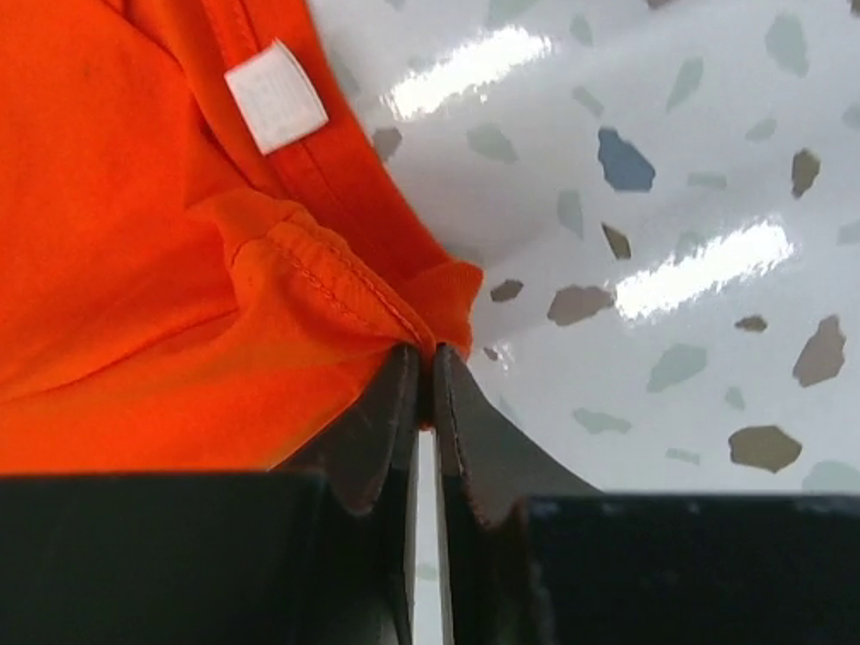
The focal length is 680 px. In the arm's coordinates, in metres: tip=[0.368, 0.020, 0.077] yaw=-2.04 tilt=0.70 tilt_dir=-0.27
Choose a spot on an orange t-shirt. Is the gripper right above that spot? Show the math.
Orange t-shirt: pixel (113, 288)
Spot straight below the gripper: (454, 313)
Error right in the image ≈ -0.114 m
Error up in the image ≈ 0.002 m
Image right, in the arm's axes = (cos(yaw), sin(yaw)) = (cos(-2.04), sin(-2.04)) = (-0.452, -0.892)
Image up, in the arm's axes = (-sin(yaw), cos(yaw)) = (0.892, -0.452)
Move = error right × image right + error up × image up = -0.114 × (-0.452, -0.892) + 0.002 × (0.892, -0.452) = (0.053, 0.101) m
New position = tip + move = (0.368, 0.020) + (0.053, 0.101) = (0.421, 0.121) m
Distance to move = √(0.053² + 0.101²) = 0.114 m
Lined up (within 0.02 m)? 0.114 ≥ 0.02, so no
